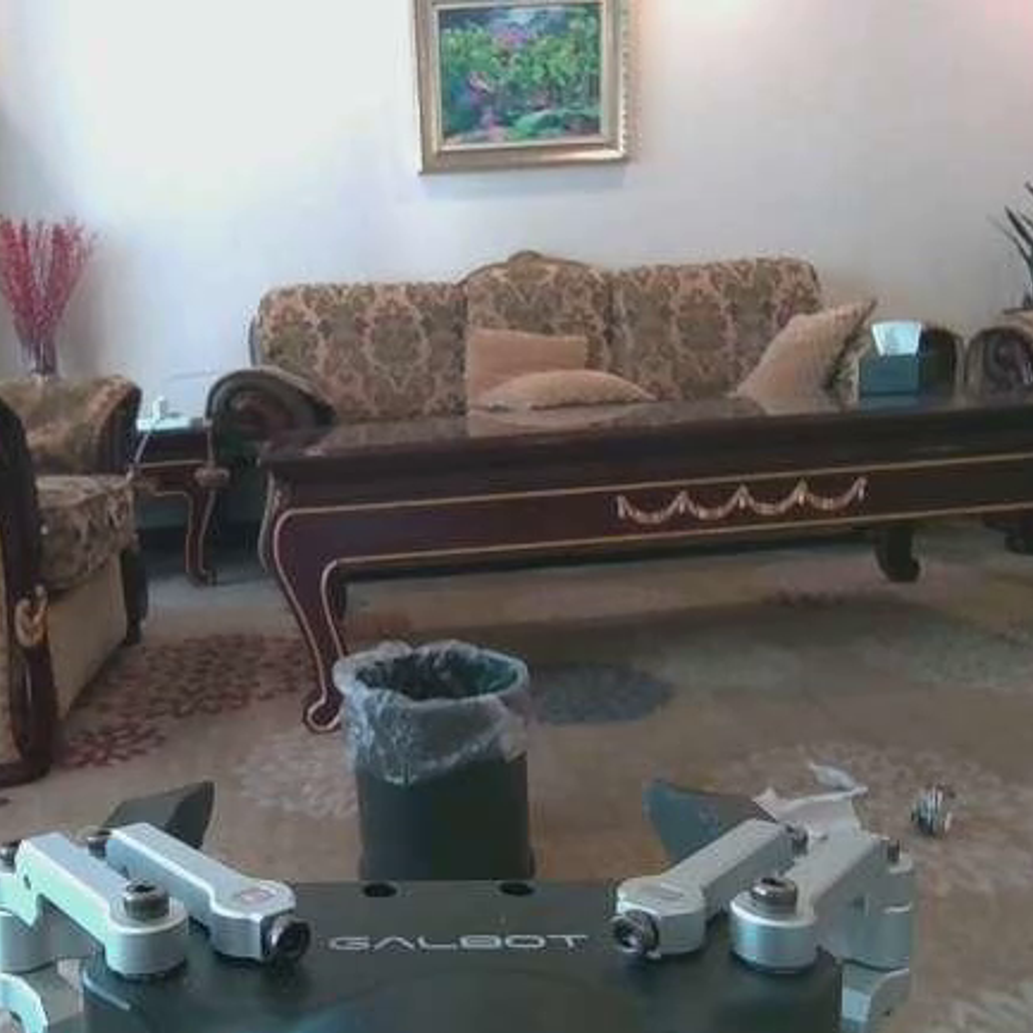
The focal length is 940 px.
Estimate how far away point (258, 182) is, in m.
3.561
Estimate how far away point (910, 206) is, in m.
3.683
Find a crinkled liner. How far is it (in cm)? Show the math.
Position in the image: (430, 709)
Edge pixels: (343, 724), (528, 687)
Span in the image = √((528 − 343)² + (724 − 687)²) = 189 px
Actual span ≈ 22.4 cm
Distance from the camera = focal length × actual span ÷ span in the image = 940 × 22.4 ÷ 189 = 111.4 cm
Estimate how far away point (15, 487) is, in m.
1.540
